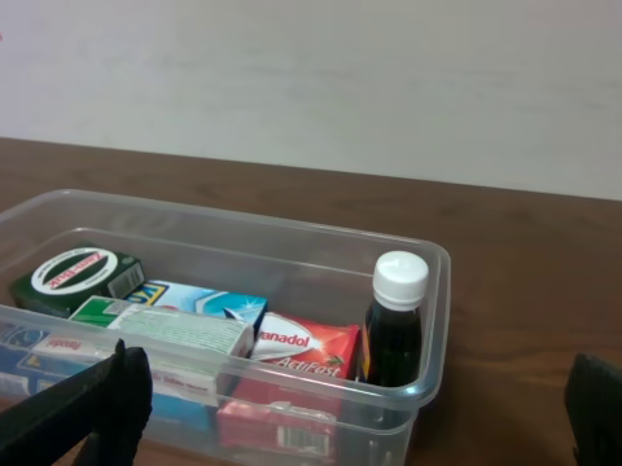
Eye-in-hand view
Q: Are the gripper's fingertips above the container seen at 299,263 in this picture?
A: no
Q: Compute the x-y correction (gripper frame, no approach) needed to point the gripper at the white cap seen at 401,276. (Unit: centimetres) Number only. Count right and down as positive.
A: +2.2, +4.4
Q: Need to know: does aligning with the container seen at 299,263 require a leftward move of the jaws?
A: yes
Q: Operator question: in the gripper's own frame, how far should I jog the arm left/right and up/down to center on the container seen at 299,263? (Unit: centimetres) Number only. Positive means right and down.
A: -4.6, +8.6
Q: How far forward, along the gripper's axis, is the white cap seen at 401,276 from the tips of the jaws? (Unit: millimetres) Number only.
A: 122
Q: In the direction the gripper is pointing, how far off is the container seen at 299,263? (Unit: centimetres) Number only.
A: 21.3
